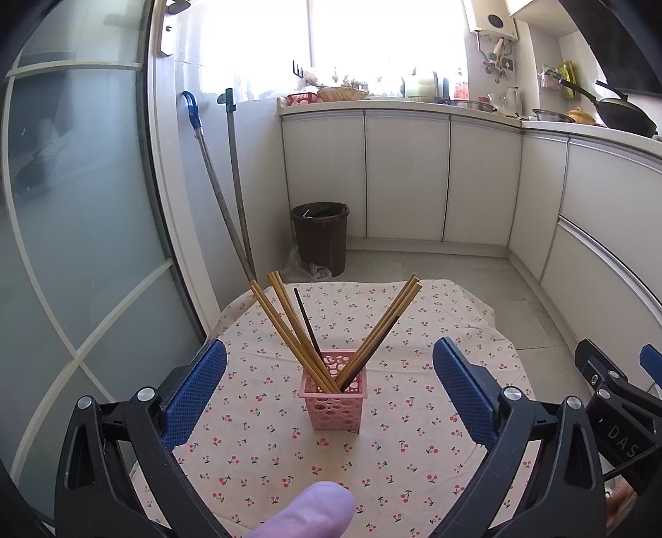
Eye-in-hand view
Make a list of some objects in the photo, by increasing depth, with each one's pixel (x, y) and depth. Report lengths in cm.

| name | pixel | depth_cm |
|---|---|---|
| pink plastic basket | [343, 411] | 27.9 |
| wooden chopstick | [274, 316] | 29.3 |
| wooden chopstick | [355, 370] | 29.8 |
| wooden chopstick | [359, 353] | 30.3 |
| wooden chopstick | [307, 349] | 30.6 |
| mop handle | [193, 114] | 47.7 |
| mop handle | [227, 98] | 50.8 |
| brown trash can | [320, 227] | 102.3 |
| wicker basket | [339, 93] | 104.7 |
| red plastic basket | [310, 97] | 107.6 |
| clear plastic bag | [295, 270] | 112.9 |

